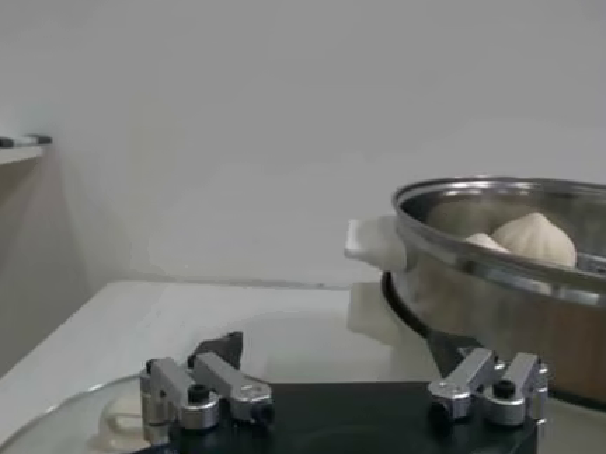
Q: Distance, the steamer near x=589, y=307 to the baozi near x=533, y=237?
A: About 7.6 inches.
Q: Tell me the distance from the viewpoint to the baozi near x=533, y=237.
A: Around 15.9 inches.
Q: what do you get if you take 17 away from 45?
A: 45 minus 17 is 28.
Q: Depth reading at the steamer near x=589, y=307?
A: It's about 8.9 inches away.
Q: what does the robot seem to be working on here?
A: it looks like it's steaming buns, or handling the pot and its lid.
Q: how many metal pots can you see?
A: there's one metal pot, over on the right.
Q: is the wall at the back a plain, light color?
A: yes, the back wall is a plain light grey or white.
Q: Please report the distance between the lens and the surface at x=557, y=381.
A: The camera is 9.6 inches from the surface at x=557, y=381.
